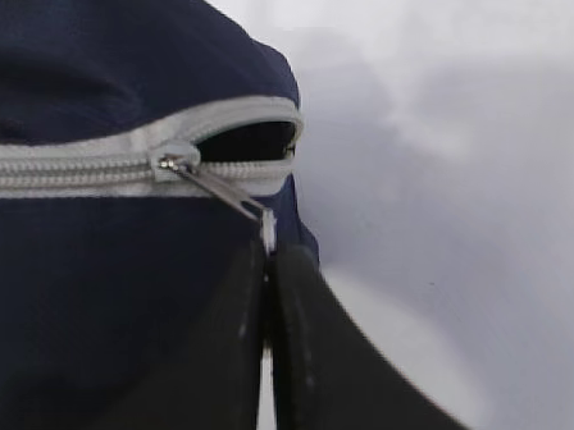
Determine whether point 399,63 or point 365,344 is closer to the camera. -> Point 365,344.
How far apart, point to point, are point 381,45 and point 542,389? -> 214 mm.
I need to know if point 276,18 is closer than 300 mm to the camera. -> No.
